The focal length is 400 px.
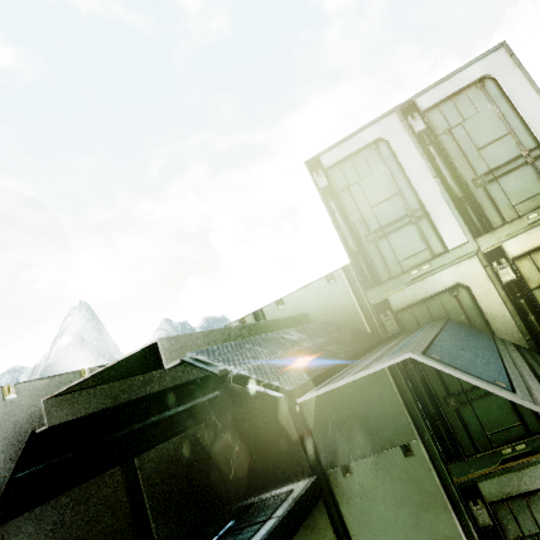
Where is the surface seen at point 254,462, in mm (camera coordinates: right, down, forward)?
(-214, 3115, 7106)

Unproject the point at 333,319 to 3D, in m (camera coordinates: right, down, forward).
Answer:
(1.05, 0.77, 6.54)

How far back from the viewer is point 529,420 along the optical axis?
5.28m

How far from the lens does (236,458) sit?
286 inches

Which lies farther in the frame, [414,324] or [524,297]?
[414,324]

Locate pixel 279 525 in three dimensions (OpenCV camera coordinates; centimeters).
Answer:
(15, 310, 537)

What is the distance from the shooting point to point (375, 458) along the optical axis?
20.3ft

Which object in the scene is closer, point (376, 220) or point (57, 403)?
point (57, 403)

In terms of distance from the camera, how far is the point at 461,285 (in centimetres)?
569

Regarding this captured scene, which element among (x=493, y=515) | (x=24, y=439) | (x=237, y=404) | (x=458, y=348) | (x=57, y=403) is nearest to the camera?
(x=458, y=348)

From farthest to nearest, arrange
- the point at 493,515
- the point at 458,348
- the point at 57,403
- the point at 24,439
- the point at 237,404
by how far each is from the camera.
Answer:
the point at 237,404 → the point at 493,515 → the point at 24,439 → the point at 57,403 → the point at 458,348

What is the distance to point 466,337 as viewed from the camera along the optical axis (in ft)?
14.2

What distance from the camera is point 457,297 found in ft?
18.7

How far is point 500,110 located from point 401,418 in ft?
15.6

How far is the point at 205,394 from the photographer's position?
7.19m

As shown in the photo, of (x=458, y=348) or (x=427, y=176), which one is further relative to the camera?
(x=427, y=176)

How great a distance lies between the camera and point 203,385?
680 centimetres

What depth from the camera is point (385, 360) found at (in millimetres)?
2975

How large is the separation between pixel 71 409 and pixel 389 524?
460cm

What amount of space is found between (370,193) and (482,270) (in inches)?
80.3

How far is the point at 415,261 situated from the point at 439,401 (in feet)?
6.59

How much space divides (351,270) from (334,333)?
1.21 m

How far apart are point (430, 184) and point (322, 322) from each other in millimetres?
2721
